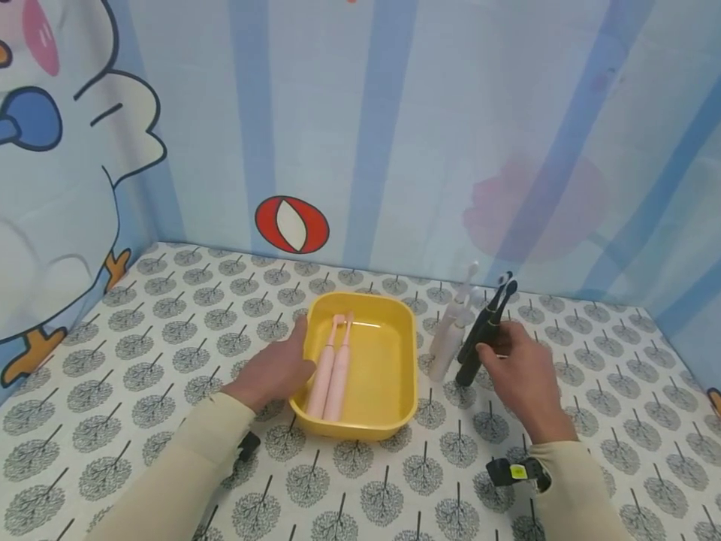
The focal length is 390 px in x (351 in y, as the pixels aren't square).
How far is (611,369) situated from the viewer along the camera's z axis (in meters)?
0.65

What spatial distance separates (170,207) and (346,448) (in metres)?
0.56

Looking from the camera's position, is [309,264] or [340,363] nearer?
[340,363]

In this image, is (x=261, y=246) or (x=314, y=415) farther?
(x=261, y=246)

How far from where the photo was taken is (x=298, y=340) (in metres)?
0.51

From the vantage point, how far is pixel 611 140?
1.868ft

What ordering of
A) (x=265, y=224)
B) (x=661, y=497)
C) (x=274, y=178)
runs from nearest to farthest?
(x=661, y=497) < (x=274, y=178) < (x=265, y=224)

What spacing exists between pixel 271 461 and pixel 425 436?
0.649 feet

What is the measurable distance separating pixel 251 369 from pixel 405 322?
0.838 ft

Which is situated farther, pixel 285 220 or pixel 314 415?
pixel 285 220

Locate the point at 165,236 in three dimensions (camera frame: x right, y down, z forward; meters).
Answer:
(-0.377, -0.074, 0.761)

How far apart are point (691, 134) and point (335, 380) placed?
0.65 meters

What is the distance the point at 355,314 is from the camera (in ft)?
2.12

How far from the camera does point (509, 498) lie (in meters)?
0.46

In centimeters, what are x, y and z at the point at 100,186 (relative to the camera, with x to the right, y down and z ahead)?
(-39.9, -14.2, 60.4)

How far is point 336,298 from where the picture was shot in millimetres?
634

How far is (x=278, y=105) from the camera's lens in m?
0.58

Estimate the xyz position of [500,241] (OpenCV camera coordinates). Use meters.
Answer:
(0.255, -0.059, 0.705)

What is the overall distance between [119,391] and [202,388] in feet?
0.34

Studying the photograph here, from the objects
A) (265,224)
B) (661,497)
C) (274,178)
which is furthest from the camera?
(265,224)

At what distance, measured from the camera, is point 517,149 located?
1.914 ft

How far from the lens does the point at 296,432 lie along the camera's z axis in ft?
1.64

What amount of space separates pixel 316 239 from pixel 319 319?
190 mm
